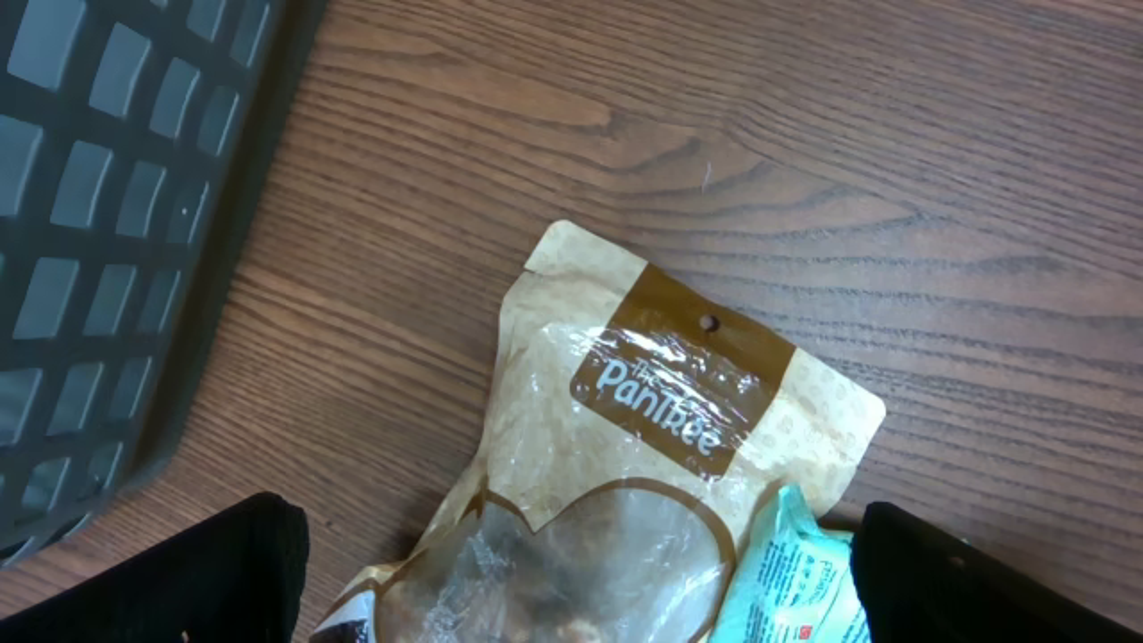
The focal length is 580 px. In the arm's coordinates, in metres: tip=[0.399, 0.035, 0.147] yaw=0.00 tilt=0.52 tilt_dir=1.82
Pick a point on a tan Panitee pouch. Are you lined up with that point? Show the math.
Tan Panitee pouch: pixel (665, 411)
Where the gripper would land: (615, 425)
Error right in the picture ≈ 0.019 m
Error up in the picture ≈ 0.005 m
Picture right, in the arm's axes = (cos(yaw), sin(yaw)) = (cos(0.00), sin(0.00)) = (1.000, 0.000)
Picture up, in the arm's axes = (-sin(yaw), cos(yaw)) = (0.000, 1.000)
Move = error right × picture right + error up × picture up = 0.019 × (1.000, 0.000) + 0.005 × (0.000, 1.000) = (0.019, 0.005) m
Goal = tip + move = (0.399, 0.035) + (0.019, 0.005) = (0.418, 0.040) m
Length of the move = √(0.019² + 0.005²) = 0.01965 m
Lined up (within 0.02 m)? 0.01965 < 0.02, so yes
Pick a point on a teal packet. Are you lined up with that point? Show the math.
Teal packet: pixel (792, 601)
Where the gripper would land: (615, 425)
Error right in the picture ≈ 0.064 m
Error up in the picture ≈ -0.059 m
Picture right, in the arm's axes = (cos(yaw), sin(yaw)) = (cos(0.00), sin(0.00)) = (1.000, 0.000)
Picture up, in the arm's axes = (-sin(yaw), cos(yaw)) = (0.000, 1.000)
Move = error right × picture right + error up × picture up = 0.064 × (1.000, 0.000) + (-0.059) × (0.000, 1.000) = (0.064, -0.059) m
Goal = tip + move = (0.399, 0.035) + (0.064, -0.059) = (0.463, -0.024) m
Length of the move = √(0.064² + (-0.059)²) = 0.087 m
Lined up (within 0.02 m)? 0.087 ≥ 0.02, so no
